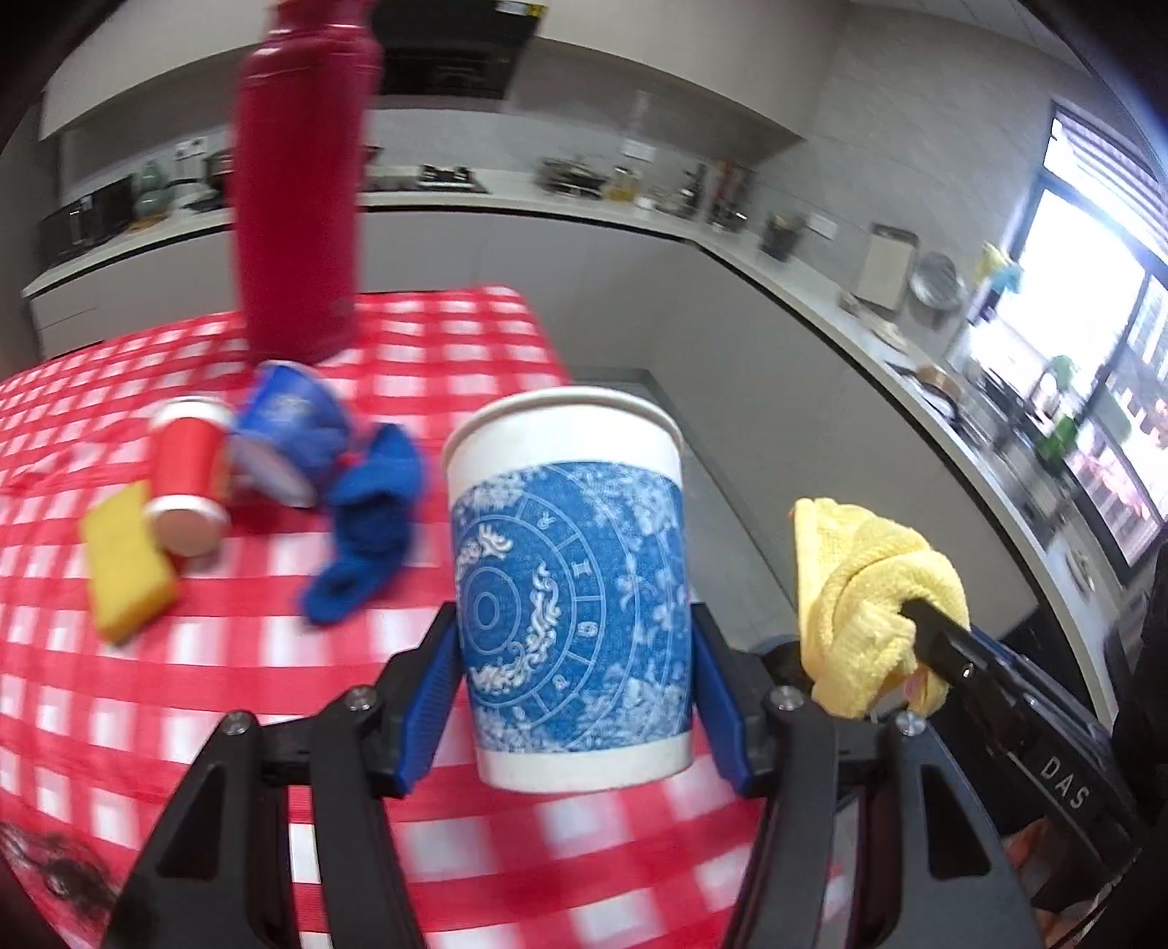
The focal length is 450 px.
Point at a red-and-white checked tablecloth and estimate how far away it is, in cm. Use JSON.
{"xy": [291, 657], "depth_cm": 18.7}
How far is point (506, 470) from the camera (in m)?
0.093
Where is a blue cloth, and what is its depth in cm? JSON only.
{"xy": [368, 536], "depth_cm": 21.4}
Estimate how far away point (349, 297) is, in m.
0.349
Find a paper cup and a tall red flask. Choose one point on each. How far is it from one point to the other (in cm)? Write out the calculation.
Paper cup: pixel (568, 584), depth ≈ 8.4 cm
Tall red flask: pixel (299, 182), depth ≈ 23.0 cm
Difference across the image ≈ 33.0 cm
Depth difference = 23.0 − 8.4 = 14.6 cm
Distance = √(difference across the image² + depth difference²) = √(33.0² + 14.6²) = 36.1 cm
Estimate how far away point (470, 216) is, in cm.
130.9
